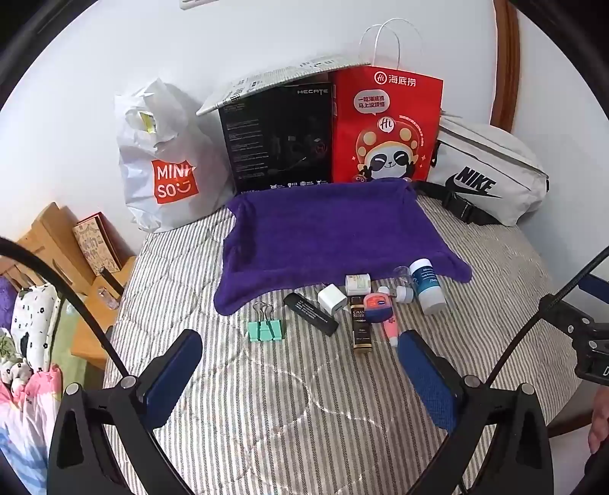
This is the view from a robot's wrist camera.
Straight-line distance, the mint binder clip located at column 266, row 331 to the striped quilt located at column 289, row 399: 91 mm.
Straight-line distance, the pink tube located at column 392, row 328 to the gold label located at column 360, row 327: 41 mm.
Straight-line distance, the purple towel located at column 335, row 232 to the black box located at column 278, row 133: 218 mm.
Straight-line distance, the white charger cube located at column 332, row 299 to the white Miniso bag located at column 163, row 160: 339 mm.
Straight-line distance, the red paper bag located at column 384, row 125 to the white-and-teal bottle located at column 427, row 283: 313 mm.
Straight-line distance, the small white jar located at column 357, row 283 to the grey Nike pouch located at column 487, row 171: 406 mm.
From the image, the width of the white charger cube is estimated at 34 mm.
